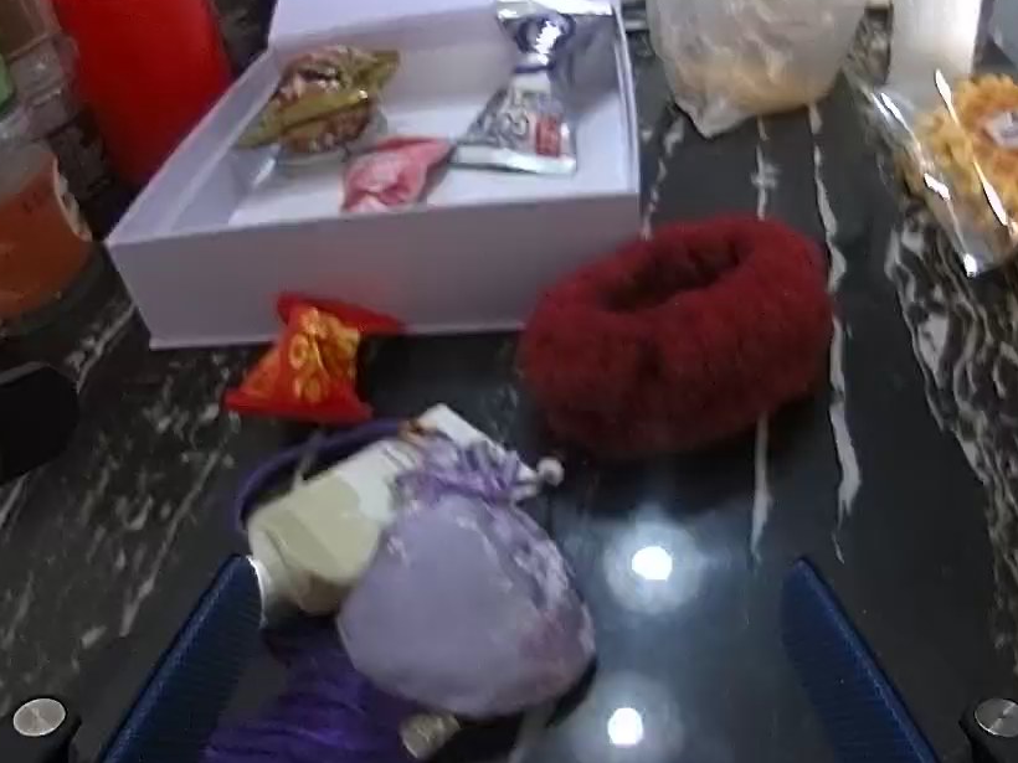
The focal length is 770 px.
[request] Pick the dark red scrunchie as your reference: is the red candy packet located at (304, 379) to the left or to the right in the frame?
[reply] left
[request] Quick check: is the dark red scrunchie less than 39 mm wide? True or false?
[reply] False.
